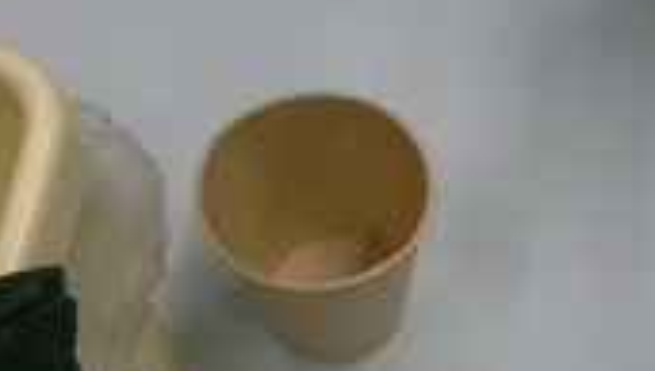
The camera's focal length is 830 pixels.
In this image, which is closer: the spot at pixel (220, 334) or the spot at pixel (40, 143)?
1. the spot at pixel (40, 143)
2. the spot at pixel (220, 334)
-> 1
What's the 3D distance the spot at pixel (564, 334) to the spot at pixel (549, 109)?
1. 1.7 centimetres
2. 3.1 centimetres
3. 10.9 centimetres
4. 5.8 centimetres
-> 3
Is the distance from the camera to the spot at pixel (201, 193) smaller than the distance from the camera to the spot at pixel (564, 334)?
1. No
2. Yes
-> 2
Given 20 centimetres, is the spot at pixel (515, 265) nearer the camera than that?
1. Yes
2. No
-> 2
